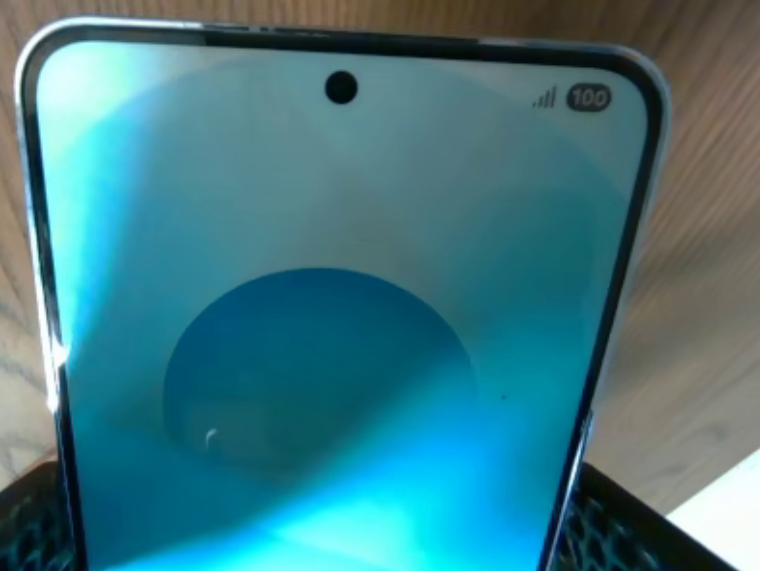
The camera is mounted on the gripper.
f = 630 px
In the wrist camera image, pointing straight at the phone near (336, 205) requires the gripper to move up.
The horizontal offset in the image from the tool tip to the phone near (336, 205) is 5 millimetres to the right.
